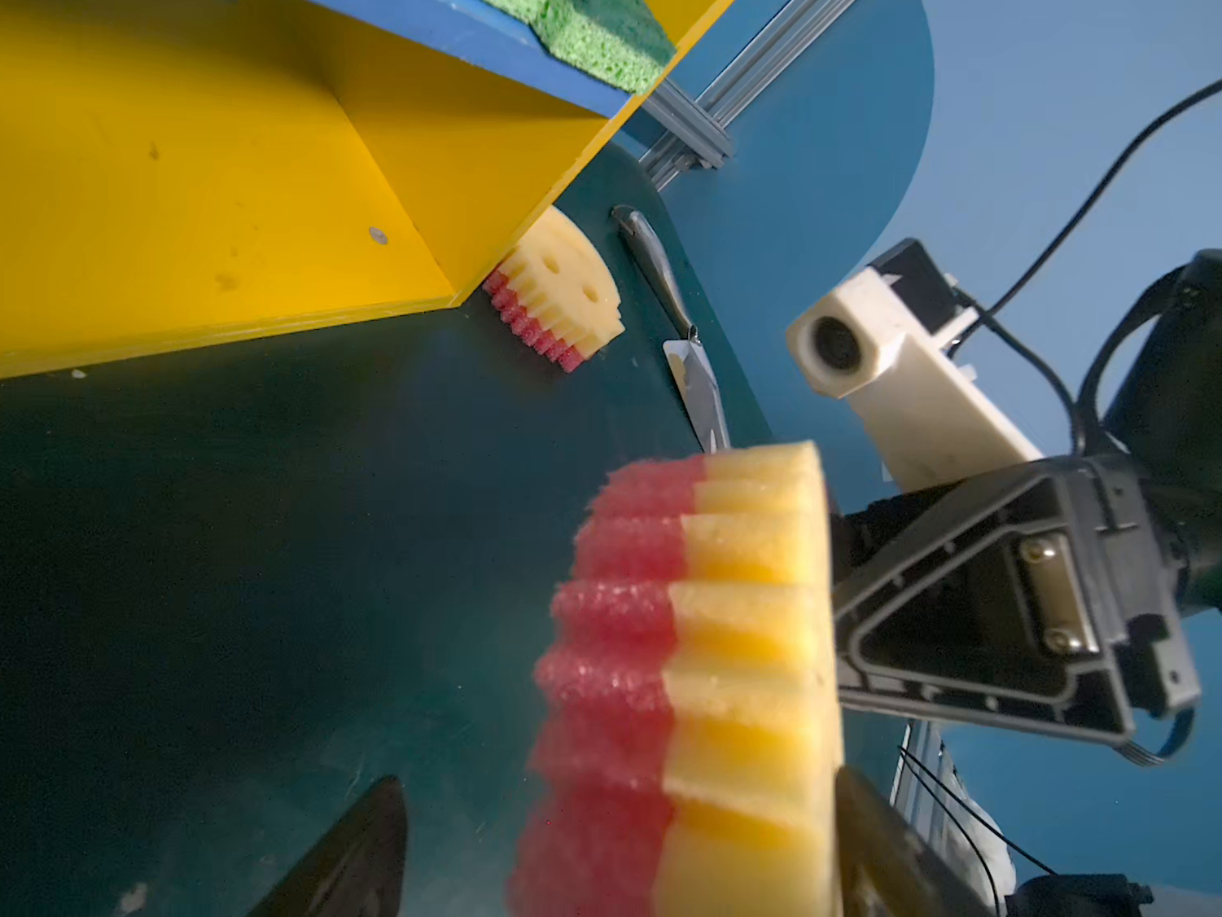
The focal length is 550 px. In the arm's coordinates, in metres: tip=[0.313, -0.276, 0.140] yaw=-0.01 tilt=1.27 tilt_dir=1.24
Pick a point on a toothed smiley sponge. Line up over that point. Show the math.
Toothed smiley sponge: at (686, 756)
Going straight down, the gripper lands at: (613, 798)
Gap right in the image ≈ -0.007 m (as if seen from straight overhead; perspective puts the point's pixel right of the landing spot)
Gap up in the image ≈ 0.001 m
Image right, in the arm's axes = (cos(yaw), sin(yaw)) = (cos(-0.01), sin(-0.01)) = (1.000, -0.010)
Image up, in the arm's axes = (-sin(yaw), cos(yaw)) = (0.010, 1.000)
Move = gap right × image right + gap up × image up = -0.007 × (1.000, -0.010) + 0.001 × (0.010, 1.000) = (-0.007, 0.001) m
New position = tip + move = (0.313, -0.276) + (-0.007, 0.001) = (0.306, -0.275) m
Length of the move = √((-0.007)² + 0.001²) = 0.007 m
Lined up before the move (within 0.02 m)? 0.007 < 0.02, so yes
